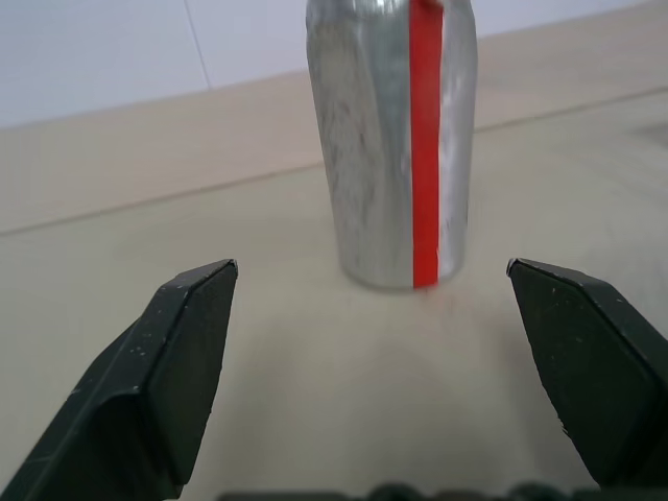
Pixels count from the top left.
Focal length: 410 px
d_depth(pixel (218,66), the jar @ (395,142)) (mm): 474
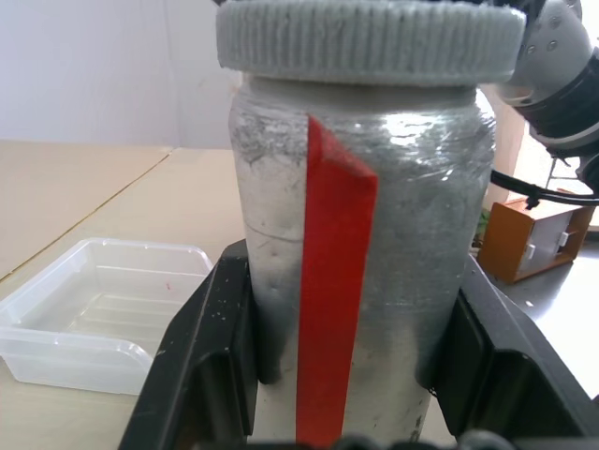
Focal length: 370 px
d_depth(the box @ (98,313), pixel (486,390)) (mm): 203
